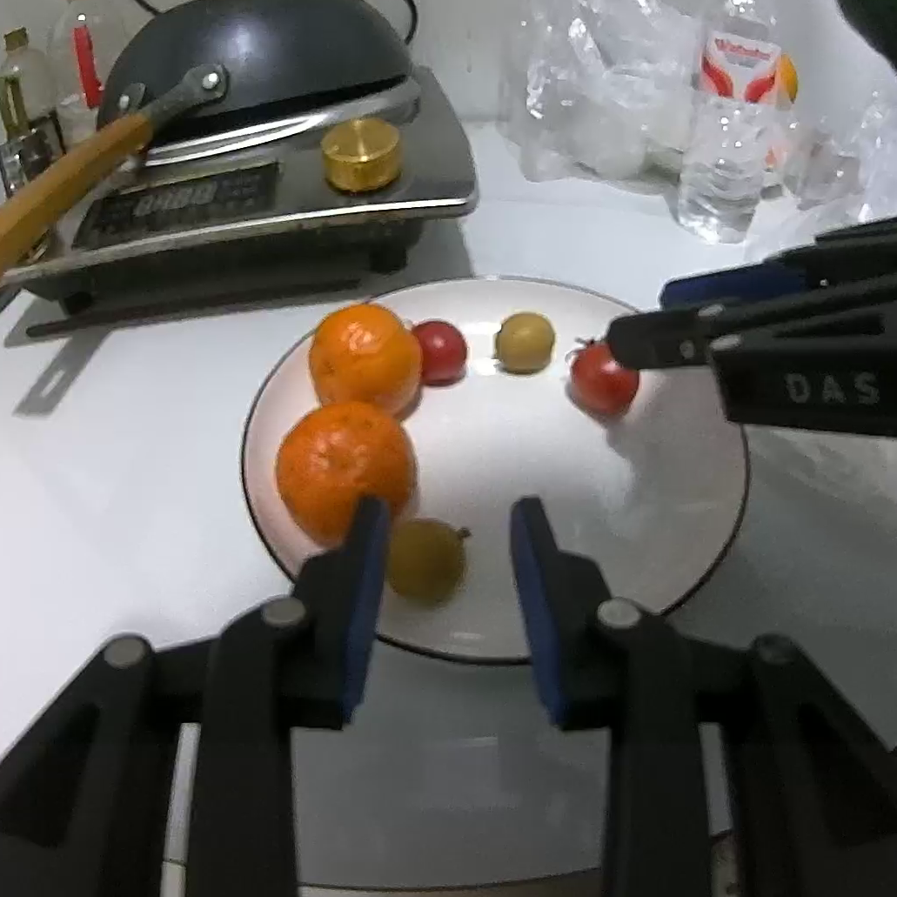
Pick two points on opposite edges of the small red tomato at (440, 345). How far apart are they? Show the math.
True size ≈ 2.6 cm
Edge pixels: (436, 320), (448, 383)
Size in pixels = √((448 − 436)² + (383 − 320)²) = 64 px
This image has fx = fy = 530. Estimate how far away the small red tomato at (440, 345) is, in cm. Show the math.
Distance = focal length × true size / size in pixels = 530 × 2.6 / 64 = 21.5 cm
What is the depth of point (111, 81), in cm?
32.4
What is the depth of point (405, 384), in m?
0.20
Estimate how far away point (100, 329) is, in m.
0.29
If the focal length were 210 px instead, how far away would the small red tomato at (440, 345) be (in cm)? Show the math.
Distance = focal length × true size / size in pixels = 210 × 2.6 / 64 = 8.5 cm
